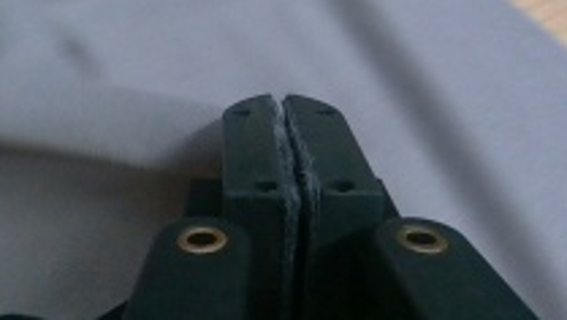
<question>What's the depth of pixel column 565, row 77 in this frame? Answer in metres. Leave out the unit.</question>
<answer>0.27</answer>
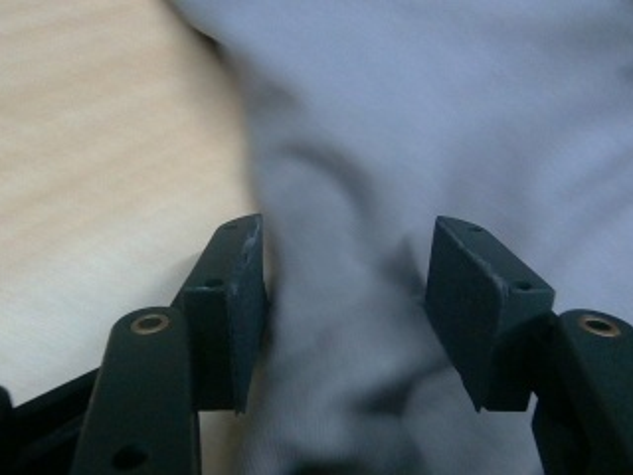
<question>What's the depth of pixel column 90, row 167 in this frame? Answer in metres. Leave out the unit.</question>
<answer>0.13</answer>
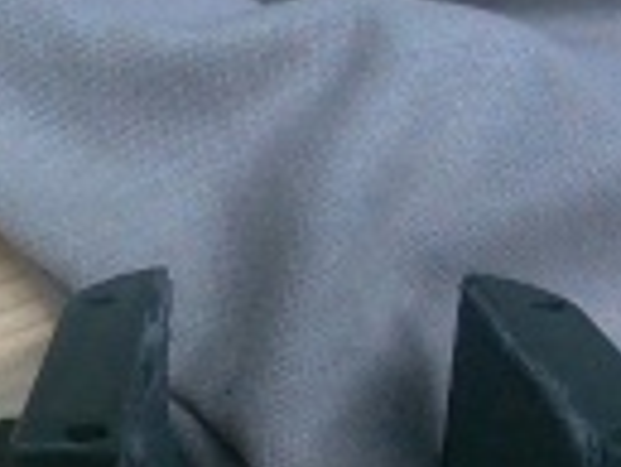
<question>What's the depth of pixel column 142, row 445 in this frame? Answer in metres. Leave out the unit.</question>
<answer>0.08</answer>
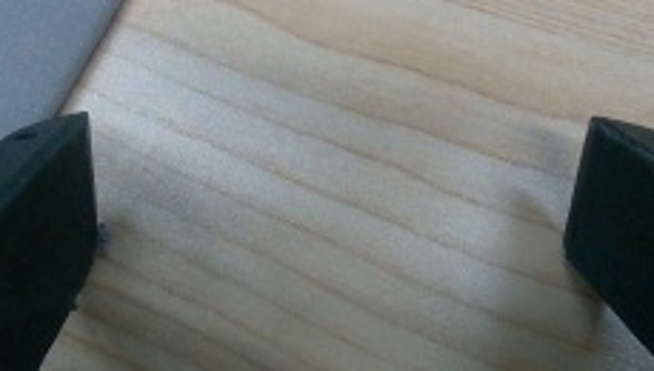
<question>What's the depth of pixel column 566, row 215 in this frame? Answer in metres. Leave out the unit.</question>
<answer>0.11</answer>
